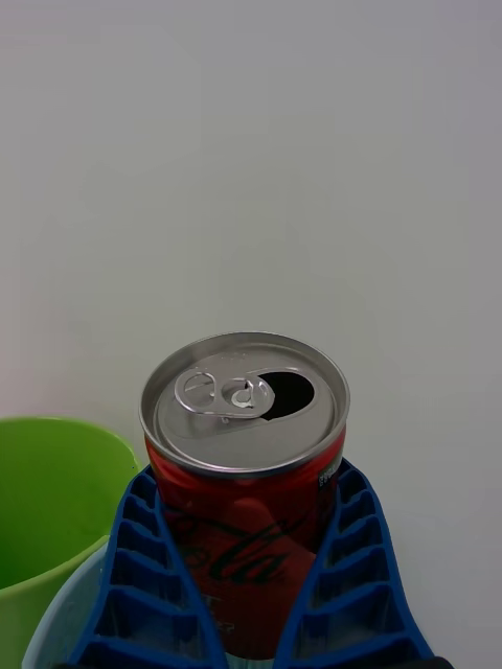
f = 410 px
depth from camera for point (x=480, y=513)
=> 32.0 cm
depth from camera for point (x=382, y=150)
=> 29.6 cm
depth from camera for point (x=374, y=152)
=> 29.7 cm
